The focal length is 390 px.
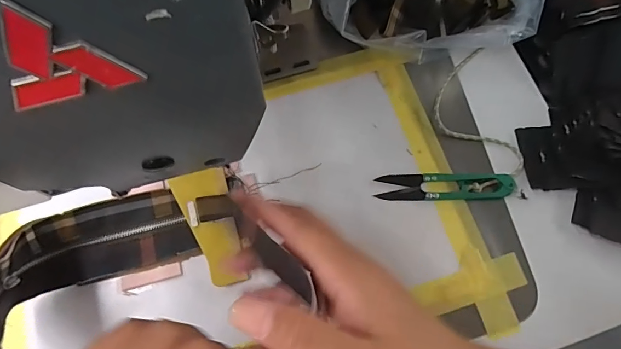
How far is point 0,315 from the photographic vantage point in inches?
10.11

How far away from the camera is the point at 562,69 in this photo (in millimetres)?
336

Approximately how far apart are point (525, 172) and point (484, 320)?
0.12 meters

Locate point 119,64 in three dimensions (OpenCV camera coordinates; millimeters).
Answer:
(-56, -32, 115)

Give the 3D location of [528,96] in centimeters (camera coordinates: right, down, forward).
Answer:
(19.0, -6.8, 34.3)

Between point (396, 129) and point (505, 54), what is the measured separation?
0.416 feet

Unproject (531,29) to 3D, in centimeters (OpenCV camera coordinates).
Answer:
(17.8, -11.7, 31.7)

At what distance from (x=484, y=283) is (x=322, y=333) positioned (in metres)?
0.18

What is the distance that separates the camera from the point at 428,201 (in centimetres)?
30.8

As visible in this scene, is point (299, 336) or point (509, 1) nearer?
point (299, 336)

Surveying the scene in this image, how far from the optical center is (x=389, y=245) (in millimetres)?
304

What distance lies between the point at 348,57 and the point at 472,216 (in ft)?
0.57

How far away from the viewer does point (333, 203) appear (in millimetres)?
316

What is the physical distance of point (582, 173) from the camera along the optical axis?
0.30 m

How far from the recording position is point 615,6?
298 mm

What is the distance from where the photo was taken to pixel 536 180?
31.1 centimetres

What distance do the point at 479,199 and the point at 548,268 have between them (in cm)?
6.8

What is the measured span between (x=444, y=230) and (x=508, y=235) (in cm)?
4.9

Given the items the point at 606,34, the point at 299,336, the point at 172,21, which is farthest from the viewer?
the point at 606,34

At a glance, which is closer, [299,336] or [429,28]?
[299,336]

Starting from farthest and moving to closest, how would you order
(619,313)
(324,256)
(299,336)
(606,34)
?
(606,34), (619,313), (324,256), (299,336)

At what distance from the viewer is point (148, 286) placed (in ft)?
0.96

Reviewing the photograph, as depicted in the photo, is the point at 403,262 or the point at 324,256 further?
the point at 403,262
